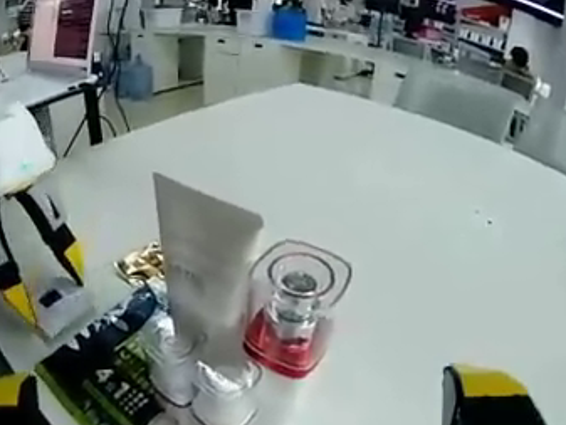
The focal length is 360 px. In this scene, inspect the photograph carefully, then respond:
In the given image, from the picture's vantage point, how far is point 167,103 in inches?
127.10

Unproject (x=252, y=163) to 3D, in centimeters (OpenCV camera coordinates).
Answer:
(-5.1, -8.4, 60.4)

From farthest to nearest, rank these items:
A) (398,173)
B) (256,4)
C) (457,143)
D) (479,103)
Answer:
(256,4), (479,103), (457,143), (398,173)

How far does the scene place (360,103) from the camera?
3.532 ft

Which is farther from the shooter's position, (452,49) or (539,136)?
(452,49)

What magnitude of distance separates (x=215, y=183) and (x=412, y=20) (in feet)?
13.914

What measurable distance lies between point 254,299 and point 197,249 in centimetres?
3.4

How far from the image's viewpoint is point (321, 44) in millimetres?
2662

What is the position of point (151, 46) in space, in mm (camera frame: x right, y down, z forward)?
(-1296, -1721, 3162)

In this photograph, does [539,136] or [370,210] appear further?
[539,136]

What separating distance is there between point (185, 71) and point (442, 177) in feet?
11.895

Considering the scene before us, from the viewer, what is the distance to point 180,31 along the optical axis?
2982 millimetres

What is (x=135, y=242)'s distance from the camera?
1.293 feet

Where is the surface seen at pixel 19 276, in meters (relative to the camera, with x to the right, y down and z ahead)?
(-0.225, 0.055, 0.240)

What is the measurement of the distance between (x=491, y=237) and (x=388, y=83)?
1.973m

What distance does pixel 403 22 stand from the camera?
3.643 meters

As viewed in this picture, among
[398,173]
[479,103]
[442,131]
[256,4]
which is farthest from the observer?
[256,4]

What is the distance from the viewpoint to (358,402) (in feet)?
0.839

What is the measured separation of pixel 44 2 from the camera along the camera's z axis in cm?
59.4

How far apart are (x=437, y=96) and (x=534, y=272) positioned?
0.877 meters

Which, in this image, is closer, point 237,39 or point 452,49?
point 237,39

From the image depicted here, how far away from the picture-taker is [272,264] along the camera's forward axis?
150mm

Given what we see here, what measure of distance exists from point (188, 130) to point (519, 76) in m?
3.525
